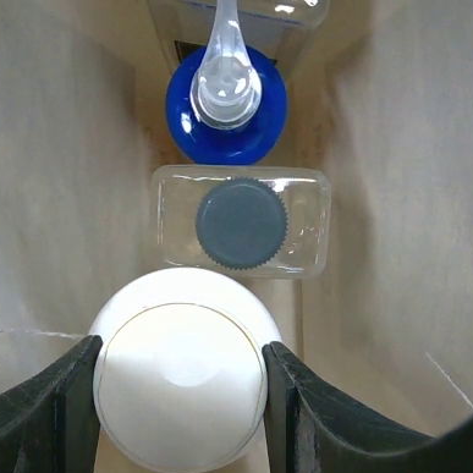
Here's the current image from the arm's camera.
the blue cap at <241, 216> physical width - 0.034 meters
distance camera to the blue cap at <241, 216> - 0.179 meters
